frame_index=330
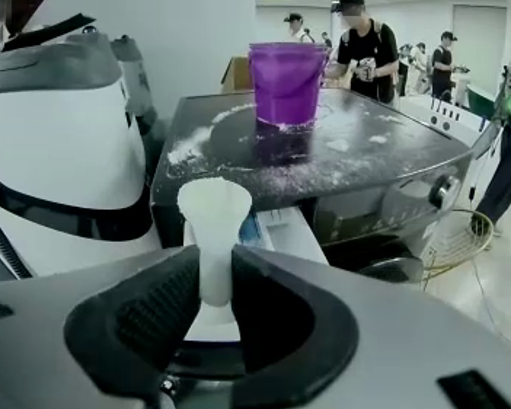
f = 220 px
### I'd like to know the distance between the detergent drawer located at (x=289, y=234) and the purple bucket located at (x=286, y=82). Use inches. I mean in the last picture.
around 10.9 inches

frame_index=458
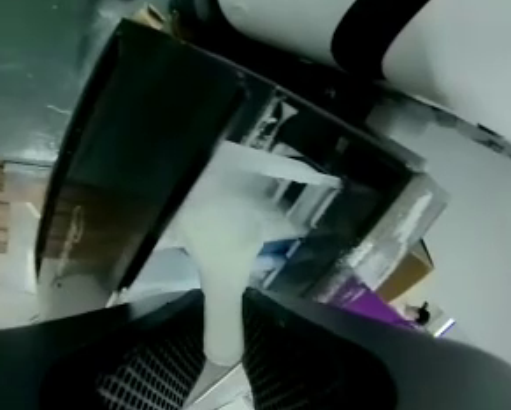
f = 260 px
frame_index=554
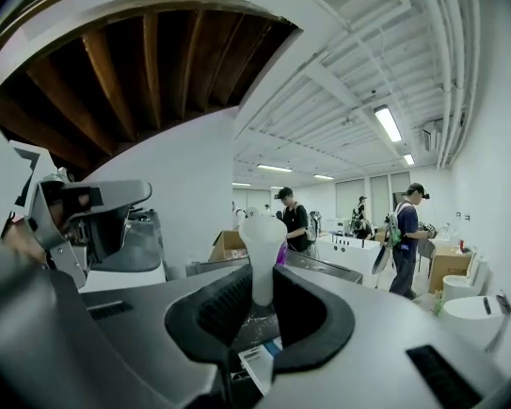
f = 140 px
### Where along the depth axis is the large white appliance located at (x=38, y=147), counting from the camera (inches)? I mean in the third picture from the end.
around 10.4 inches

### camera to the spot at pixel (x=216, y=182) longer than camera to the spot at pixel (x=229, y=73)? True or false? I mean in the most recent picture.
true

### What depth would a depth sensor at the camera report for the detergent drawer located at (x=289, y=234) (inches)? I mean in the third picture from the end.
around 11.6 inches

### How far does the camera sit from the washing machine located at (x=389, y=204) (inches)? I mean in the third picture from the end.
around 12.6 inches

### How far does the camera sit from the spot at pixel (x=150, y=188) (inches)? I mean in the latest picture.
around 6.7 inches

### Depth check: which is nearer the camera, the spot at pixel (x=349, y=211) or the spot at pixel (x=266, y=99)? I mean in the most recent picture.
the spot at pixel (x=266, y=99)

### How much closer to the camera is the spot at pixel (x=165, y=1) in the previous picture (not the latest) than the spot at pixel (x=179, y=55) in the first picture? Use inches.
22.9 inches

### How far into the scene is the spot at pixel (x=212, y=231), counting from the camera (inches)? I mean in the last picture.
around 67.7 inches

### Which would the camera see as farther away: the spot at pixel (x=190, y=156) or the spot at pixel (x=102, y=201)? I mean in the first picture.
the spot at pixel (x=102, y=201)

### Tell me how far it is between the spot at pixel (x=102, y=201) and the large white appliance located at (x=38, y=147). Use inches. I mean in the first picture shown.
around 6.8 inches

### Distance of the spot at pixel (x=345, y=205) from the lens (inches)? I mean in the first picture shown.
around 11.6 inches

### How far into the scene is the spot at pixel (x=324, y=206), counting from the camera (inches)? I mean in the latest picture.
around 194.9 inches

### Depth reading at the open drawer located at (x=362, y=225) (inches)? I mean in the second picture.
around 7.2 inches

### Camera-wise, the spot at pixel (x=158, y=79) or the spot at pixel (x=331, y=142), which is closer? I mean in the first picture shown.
the spot at pixel (x=331, y=142)

